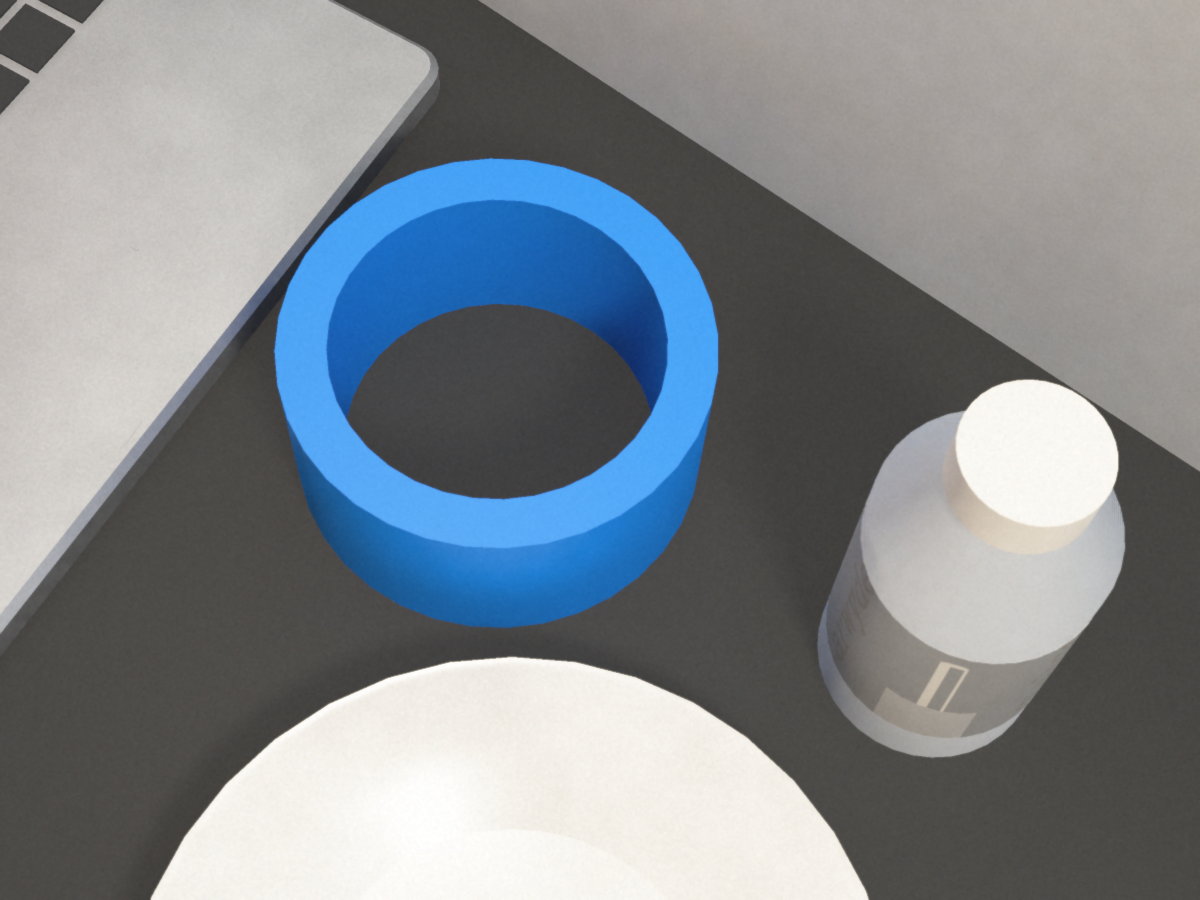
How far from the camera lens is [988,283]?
0.48m

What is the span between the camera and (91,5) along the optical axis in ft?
1.68

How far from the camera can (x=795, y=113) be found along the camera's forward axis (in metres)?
0.47

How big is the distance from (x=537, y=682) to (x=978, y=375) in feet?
0.47

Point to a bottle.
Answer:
(973, 569)

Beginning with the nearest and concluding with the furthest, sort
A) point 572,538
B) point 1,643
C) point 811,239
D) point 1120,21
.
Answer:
point 1120,21
point 572,538
point 1,643
point 811,239

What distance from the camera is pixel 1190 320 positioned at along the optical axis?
1.431 feet

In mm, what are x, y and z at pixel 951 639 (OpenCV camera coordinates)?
(69, 37, 380)

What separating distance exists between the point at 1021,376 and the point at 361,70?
0.616 feet

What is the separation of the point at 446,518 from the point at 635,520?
0.04 meters

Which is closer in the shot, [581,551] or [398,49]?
[581,551]

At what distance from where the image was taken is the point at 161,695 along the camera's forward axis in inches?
17.44

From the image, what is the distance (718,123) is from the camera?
501 mm

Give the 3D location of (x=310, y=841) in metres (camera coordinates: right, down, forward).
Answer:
(-0.063, 0.085, 0.418)

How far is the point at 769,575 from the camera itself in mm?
461

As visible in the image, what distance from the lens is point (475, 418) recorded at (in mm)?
477

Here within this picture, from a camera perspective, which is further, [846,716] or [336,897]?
[846,716]
